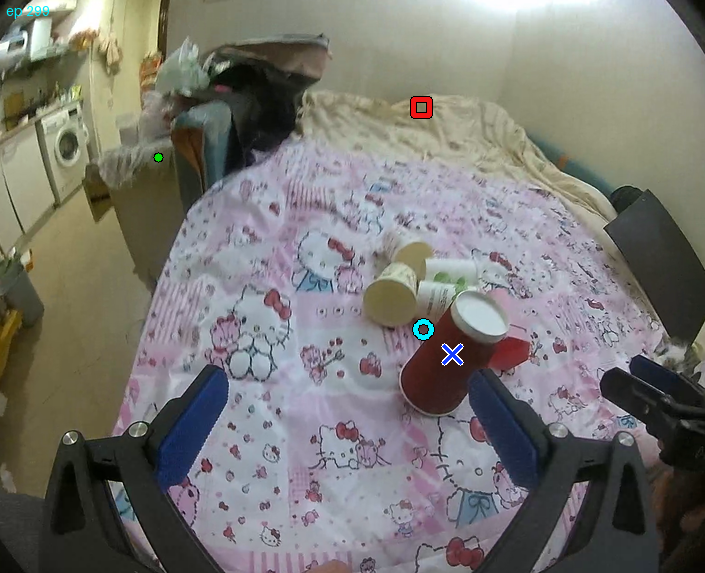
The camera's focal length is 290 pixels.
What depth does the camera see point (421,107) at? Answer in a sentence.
Point (421,107) sits 49.3 inches from the camera.

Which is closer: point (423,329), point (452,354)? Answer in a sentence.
In this photo, of point (423,329) and point (452,354), the one closer to the camera is point (452,354).

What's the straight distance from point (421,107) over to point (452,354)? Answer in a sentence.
A string stretched from point (421,107) to point (452,354) would measure 57.0 inches.

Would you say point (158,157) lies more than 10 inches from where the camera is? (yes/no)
Yes

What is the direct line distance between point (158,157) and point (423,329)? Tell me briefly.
Straight-line distance, point (158,157) to point (423,329): 28.3 inches.

